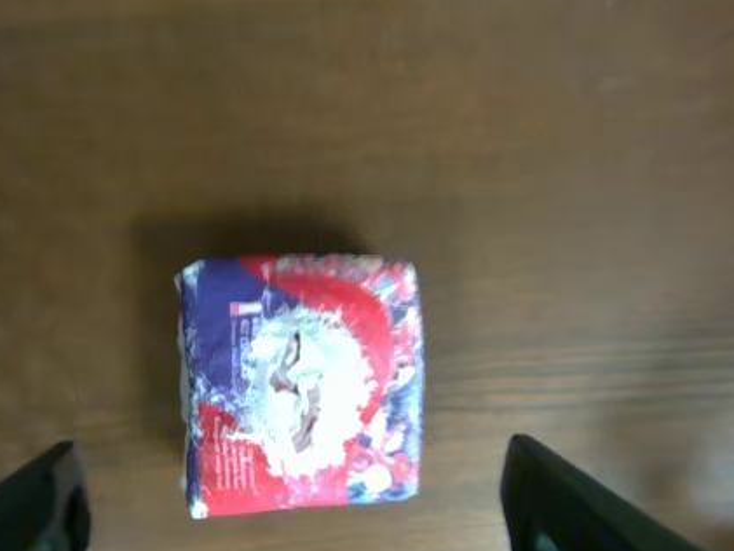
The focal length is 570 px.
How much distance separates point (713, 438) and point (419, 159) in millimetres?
256

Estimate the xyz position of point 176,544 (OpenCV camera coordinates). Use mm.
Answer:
(-116, 164, 334)

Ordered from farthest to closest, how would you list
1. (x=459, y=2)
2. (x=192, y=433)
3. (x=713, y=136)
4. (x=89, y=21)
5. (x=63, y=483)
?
1. (x=713, y=136)
2. (x=459, y=2)
3. (x=89, y=21)
4. (x=192, y=433)
5. (x=63, y=483)

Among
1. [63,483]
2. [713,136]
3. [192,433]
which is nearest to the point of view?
[63,483]

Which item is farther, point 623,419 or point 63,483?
point 623,419

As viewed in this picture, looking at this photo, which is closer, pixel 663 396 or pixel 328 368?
pixel 328 368

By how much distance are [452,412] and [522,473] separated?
0.908ft

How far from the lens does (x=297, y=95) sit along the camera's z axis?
0.344 meters

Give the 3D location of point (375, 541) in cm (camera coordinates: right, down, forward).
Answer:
(0.4, 16.4, 35.2)

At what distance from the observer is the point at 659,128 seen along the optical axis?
0.378 metres

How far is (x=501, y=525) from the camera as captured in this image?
364mm

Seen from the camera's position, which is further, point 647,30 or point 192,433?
point 647,30

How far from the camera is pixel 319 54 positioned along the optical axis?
1.135ft

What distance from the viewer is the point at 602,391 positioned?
373 millimetres

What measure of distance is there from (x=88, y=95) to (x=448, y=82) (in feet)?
0.728

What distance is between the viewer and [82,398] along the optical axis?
1.066 feet

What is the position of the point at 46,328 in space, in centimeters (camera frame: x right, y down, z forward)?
(-19.4, 3.2, 32.2)

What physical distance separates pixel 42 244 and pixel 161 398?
0.118 meters

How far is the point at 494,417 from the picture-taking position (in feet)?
1.190

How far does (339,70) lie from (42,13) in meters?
0.185

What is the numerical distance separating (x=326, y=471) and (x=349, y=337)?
0.229 feet

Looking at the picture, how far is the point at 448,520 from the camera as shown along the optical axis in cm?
35.9

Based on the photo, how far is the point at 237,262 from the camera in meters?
0.292
